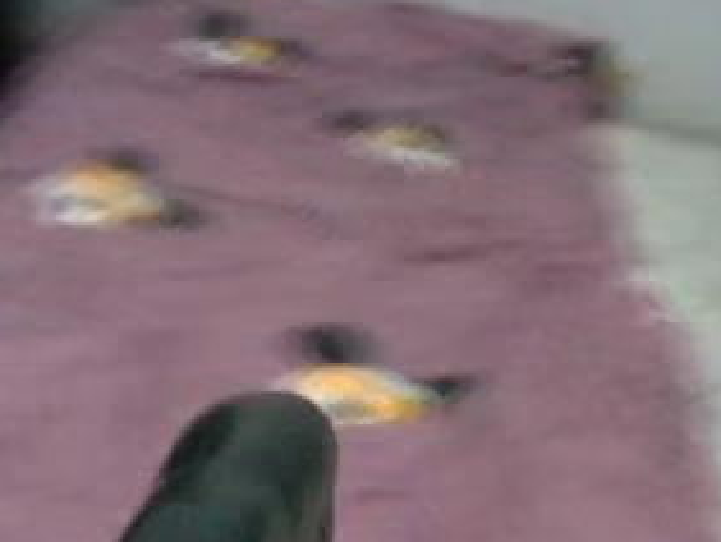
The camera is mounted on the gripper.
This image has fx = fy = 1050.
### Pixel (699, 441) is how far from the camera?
75.3 cm

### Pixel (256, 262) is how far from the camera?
86.4 cm

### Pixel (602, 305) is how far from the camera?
88.4 cm

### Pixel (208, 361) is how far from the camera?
73.1 cm

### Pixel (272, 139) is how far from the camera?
105.9 cm

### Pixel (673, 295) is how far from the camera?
98.0 cm

